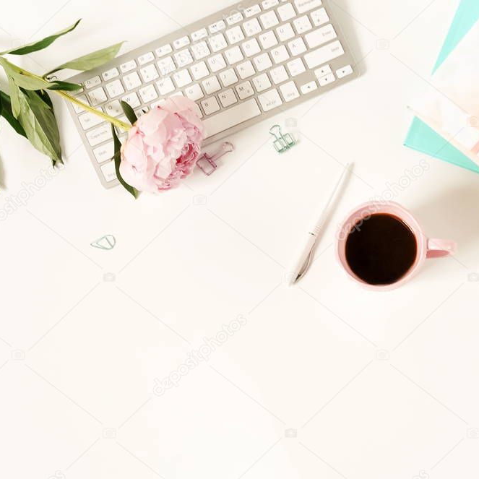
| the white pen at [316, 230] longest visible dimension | 14.1 cm |
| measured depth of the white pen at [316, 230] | 71.7 cm |
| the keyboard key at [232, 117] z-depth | 71.8 cm |
